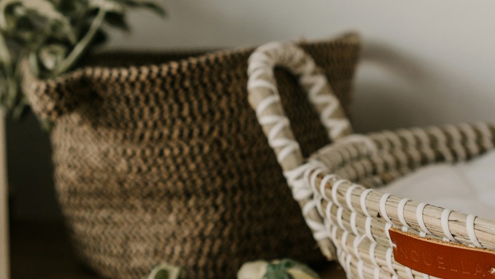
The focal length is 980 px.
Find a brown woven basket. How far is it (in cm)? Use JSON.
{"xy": [178, 161], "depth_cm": 83.5}
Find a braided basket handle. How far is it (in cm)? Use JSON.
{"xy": [281, 122], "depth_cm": 75.9}
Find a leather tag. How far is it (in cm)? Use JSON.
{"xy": [448, 260], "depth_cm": 60.5}
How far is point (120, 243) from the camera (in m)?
0.88
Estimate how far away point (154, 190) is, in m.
0.85
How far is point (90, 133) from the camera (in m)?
0.85
